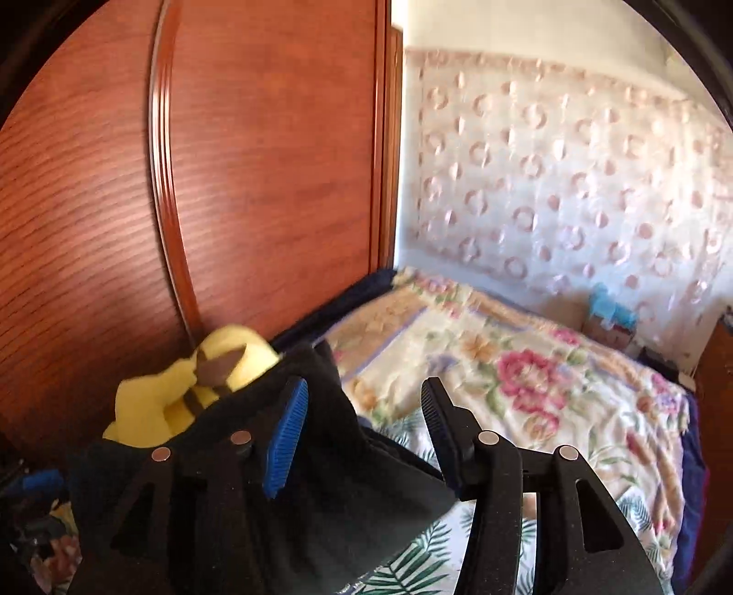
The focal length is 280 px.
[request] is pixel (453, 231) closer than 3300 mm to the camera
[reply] yep
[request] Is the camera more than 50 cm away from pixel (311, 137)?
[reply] yep
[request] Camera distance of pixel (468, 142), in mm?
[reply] 1330 mm
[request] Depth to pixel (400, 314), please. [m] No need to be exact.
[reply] 0.96 m
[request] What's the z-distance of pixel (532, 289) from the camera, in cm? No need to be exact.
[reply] 147 cm
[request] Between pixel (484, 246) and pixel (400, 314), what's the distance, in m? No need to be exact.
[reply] 0.92 m
